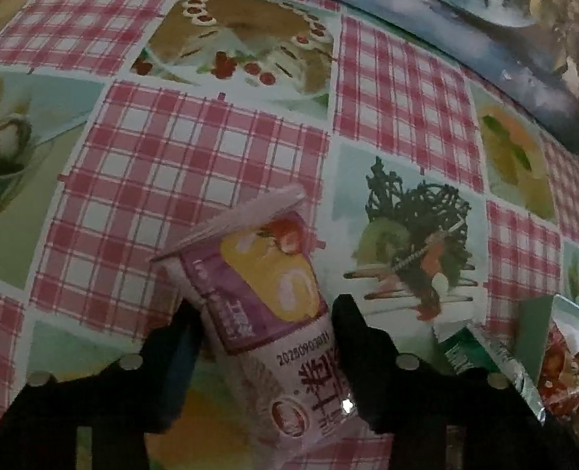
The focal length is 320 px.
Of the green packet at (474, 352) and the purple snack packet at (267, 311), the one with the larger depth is the green packet.
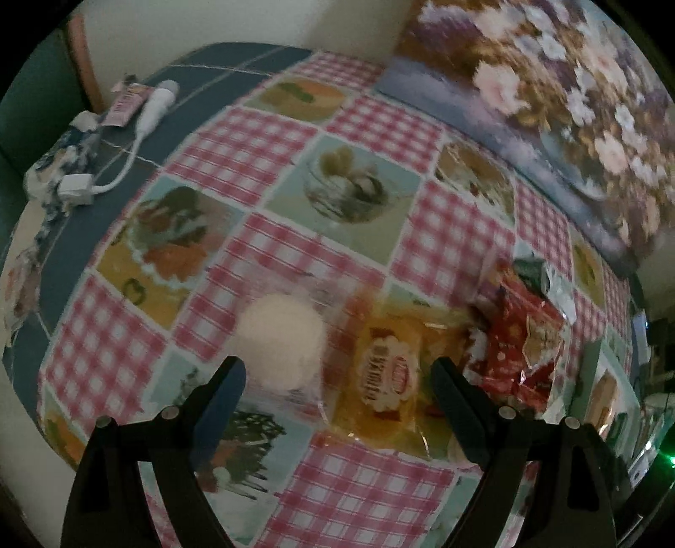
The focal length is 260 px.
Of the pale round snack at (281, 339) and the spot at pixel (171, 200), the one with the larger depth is the spot at pixel (171, 200).
